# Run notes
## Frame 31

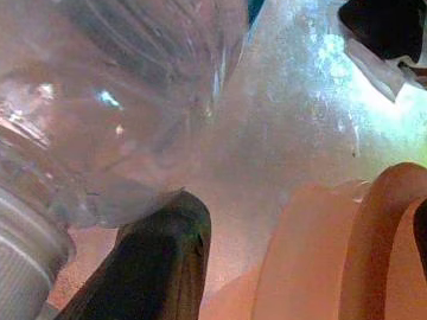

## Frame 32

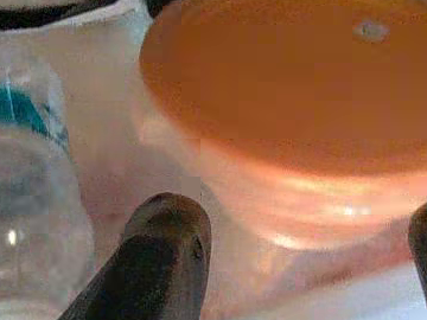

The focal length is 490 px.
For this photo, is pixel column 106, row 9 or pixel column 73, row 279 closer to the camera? Pixel column 73, row 279
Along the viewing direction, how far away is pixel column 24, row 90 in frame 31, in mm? 79 millimetres
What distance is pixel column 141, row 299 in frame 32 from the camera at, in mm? 65 millimetres
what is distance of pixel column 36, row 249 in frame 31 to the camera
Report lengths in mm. 74 millimetres
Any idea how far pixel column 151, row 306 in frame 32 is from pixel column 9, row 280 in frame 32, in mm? 88 millimetres
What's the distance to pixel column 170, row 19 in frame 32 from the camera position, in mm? 188 millimetres
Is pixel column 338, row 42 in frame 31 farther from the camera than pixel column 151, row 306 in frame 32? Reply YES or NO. YES
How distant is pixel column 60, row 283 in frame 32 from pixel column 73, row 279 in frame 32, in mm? 5 millimetres
